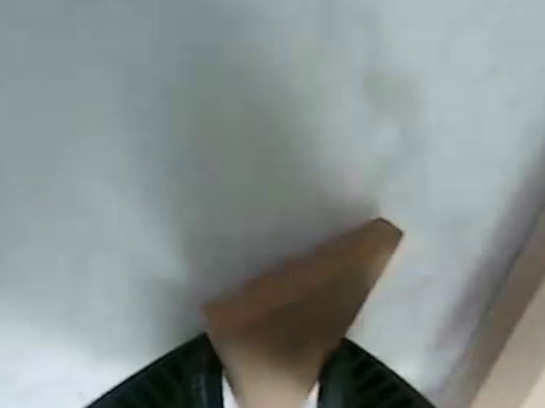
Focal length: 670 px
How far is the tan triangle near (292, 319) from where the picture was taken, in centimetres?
About 11.5 centimetres.
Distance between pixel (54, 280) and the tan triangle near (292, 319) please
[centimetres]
About 4.1 centimetres.
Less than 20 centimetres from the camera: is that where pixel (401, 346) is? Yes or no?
Yes.
